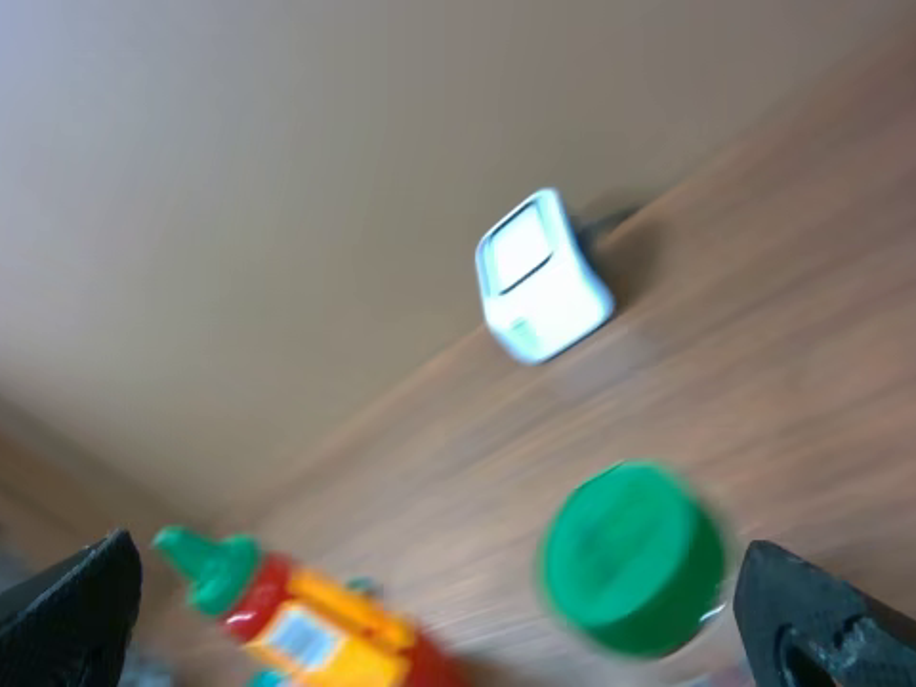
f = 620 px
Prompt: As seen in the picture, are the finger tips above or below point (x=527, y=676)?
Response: above

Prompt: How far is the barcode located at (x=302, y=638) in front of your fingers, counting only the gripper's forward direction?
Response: 6 in

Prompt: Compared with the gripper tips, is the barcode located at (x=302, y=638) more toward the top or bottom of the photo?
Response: bottom

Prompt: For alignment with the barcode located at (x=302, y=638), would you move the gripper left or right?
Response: left

